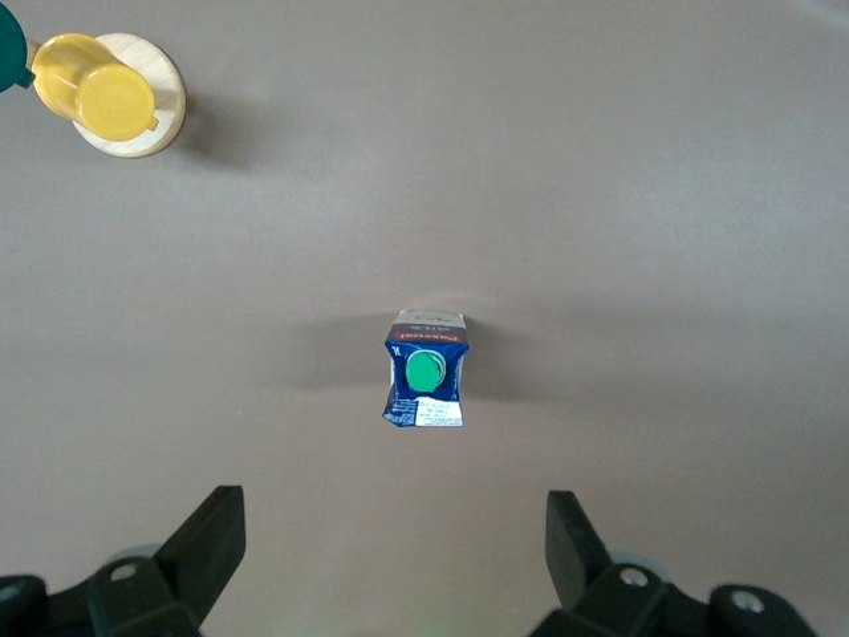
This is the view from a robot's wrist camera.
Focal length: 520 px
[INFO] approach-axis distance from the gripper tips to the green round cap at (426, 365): 25.3 centimeters.
